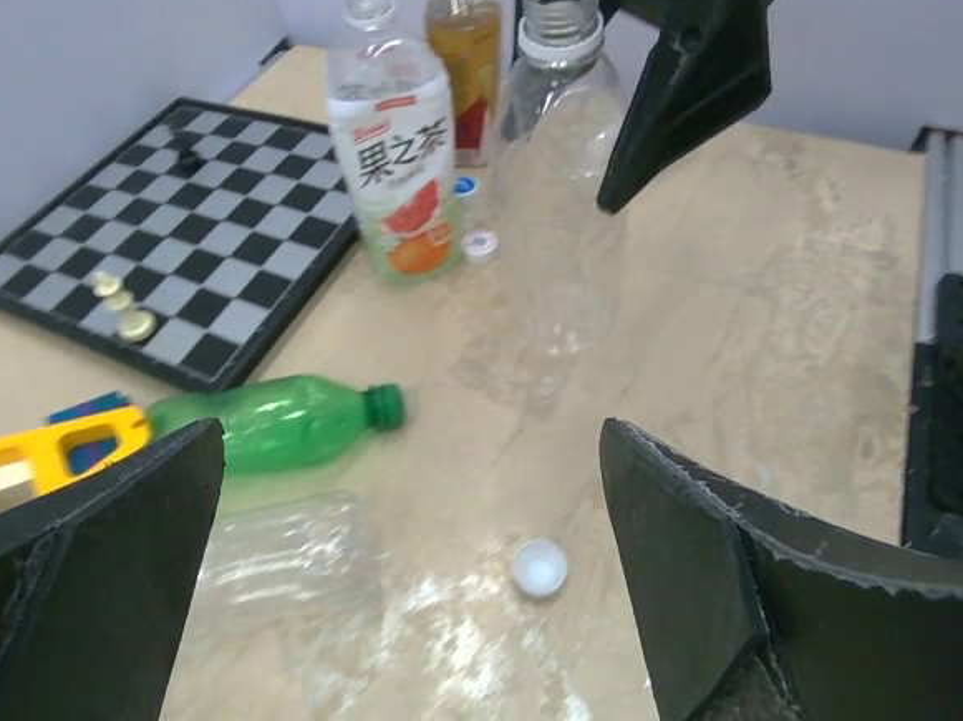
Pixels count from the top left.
**Which way does the small white cap @ [539, 562] have to go in the picture to reach the green bottle? Up or down?**
up

**From the camera's view, to reach the green bottle, which way must the small white cap @ [539, 562] travel horizontally?**
left

**Is the small white cap @ [539, 562] too wide for the robot's fingers, which open to 5 cm? Return a boolean.**
false

